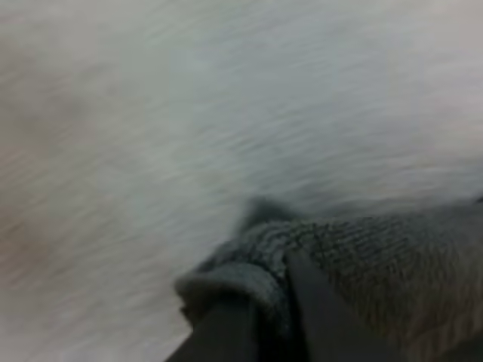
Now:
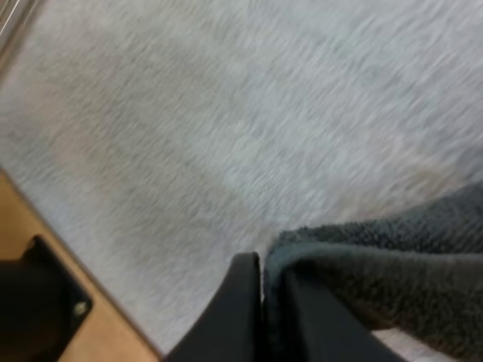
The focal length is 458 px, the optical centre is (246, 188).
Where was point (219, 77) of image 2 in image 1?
[73, 156]
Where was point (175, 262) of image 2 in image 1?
out of view
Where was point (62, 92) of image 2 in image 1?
out of view
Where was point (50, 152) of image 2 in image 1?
out of view
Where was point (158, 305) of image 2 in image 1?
out of view
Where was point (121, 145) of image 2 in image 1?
out of view
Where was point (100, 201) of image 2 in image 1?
out of view
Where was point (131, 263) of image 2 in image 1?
out of view
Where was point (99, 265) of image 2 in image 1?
out of view
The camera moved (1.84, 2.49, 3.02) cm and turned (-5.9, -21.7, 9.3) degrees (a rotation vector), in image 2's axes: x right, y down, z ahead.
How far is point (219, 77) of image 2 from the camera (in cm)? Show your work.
Match in image 1: (73, 156)
Lens distortion: small
With the camera's turn undone = (73, 156) rotated by (5.9, 21.7, -9.3) degrees = (246, 125)
Disparity in y = 125 - 77 = 48 px
Pixels from centre = 125 - 188 = -63 px
Depth = (focal length * move down - pixels from centre * move ahead) / disparity = (458 * 2.49 - (-63) * 3.02) / 48 = (1140.42 - (-190.26)) / 48 = 1330.68 / 48 = 27.7 cm
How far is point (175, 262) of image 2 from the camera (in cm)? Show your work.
Match in image 1: out of view, so can't triangulate
Depth by eye ≈ 28.9 cm
